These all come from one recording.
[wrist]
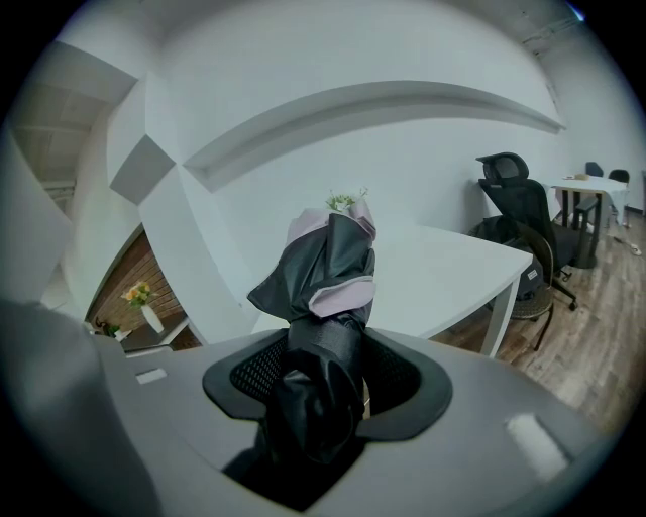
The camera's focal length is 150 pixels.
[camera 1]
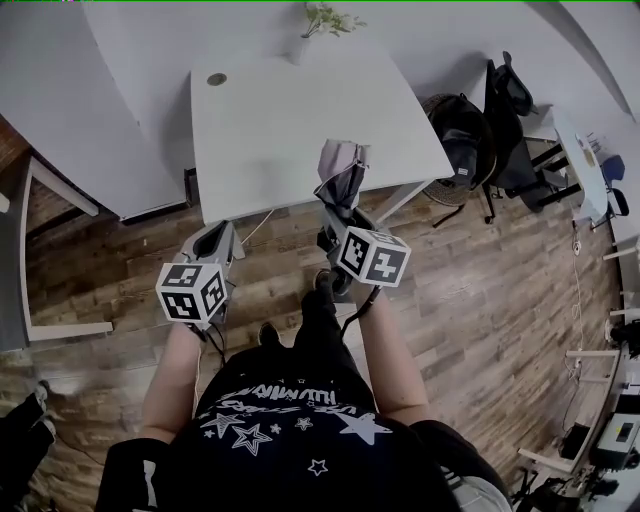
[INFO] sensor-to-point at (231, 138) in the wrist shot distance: 528 mm
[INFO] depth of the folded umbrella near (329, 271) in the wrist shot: 102 mm
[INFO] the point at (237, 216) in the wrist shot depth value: 724 mm
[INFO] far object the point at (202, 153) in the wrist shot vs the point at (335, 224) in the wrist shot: the point at (202, 153) in the wrist shot
